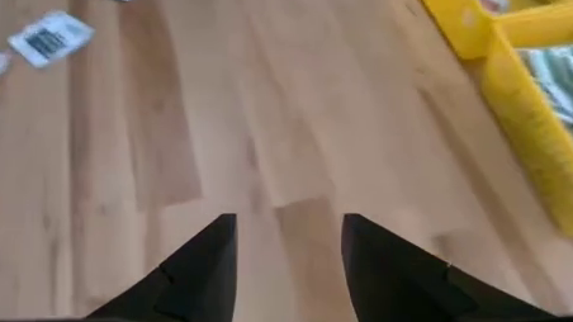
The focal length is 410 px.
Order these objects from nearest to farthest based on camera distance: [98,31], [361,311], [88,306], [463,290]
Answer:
[463,290] < [361,311] < [88,306] < [98,31]

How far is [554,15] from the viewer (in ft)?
0.952

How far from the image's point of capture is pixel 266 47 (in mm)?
341

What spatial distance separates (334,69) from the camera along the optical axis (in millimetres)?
332

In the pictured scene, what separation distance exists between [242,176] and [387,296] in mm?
209

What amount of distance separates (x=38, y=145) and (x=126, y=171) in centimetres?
7.2

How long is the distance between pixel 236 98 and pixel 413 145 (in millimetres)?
135

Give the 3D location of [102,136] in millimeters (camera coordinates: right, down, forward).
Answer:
(-136, -18, 292)

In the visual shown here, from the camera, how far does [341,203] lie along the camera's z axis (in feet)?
0.904

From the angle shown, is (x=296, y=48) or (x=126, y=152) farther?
(x=296, y=48)

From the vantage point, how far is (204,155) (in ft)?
0.946

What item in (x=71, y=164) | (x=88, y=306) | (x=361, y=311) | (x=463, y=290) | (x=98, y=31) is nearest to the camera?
(x=463, y=290)

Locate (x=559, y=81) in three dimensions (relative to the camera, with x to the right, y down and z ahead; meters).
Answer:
(0.183, -0.053, 0.286)

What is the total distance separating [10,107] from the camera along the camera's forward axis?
0.984 ft

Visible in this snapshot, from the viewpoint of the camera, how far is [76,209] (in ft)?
0.863

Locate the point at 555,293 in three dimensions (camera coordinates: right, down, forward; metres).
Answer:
(0.158, 0.078, 0.253)

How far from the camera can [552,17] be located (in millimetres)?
290

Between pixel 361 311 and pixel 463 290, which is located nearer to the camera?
pixel 463 290

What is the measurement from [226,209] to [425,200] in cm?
13.2

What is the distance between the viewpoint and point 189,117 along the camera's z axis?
0.996 feet

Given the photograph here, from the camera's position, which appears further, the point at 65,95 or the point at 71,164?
the point at 65,95

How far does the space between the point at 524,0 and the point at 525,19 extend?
105mm

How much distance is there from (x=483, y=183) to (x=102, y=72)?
297 mm
